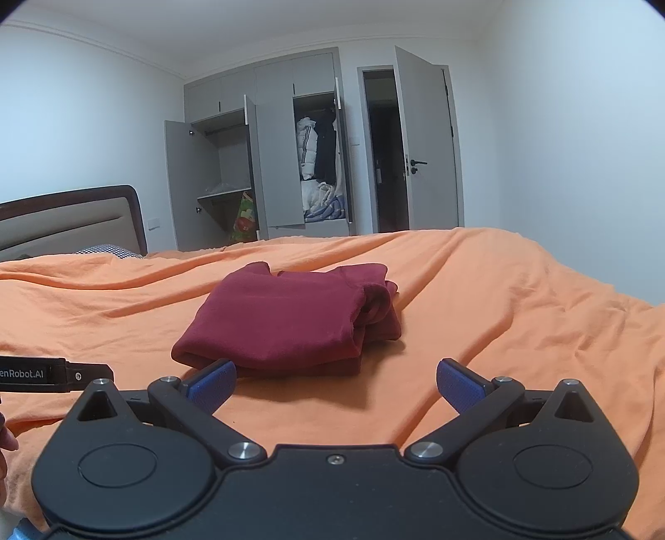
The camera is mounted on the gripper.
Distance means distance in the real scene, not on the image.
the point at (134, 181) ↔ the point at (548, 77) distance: 3.4m
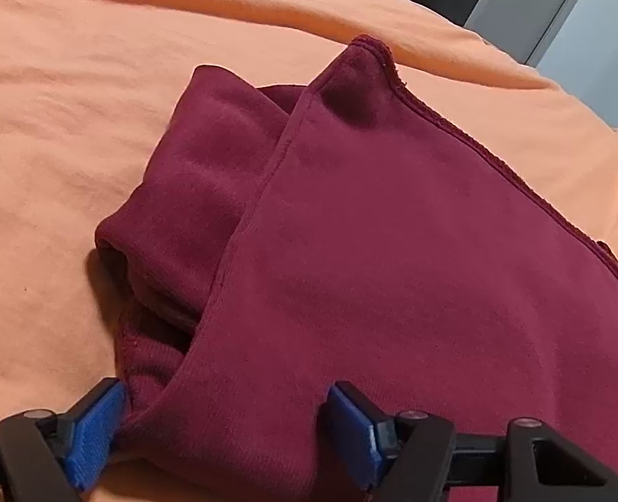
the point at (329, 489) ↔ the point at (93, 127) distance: 0.2m
